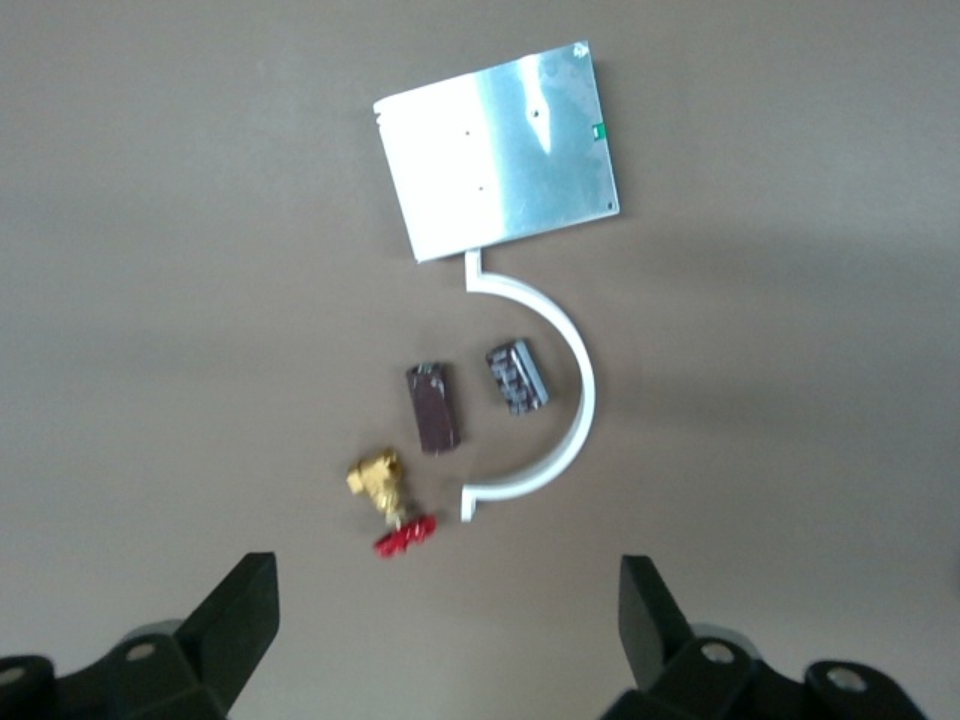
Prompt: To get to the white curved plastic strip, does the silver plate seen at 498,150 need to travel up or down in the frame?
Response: down

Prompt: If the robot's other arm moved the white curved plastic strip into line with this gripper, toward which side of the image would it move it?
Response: left

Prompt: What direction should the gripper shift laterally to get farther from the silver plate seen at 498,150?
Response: left

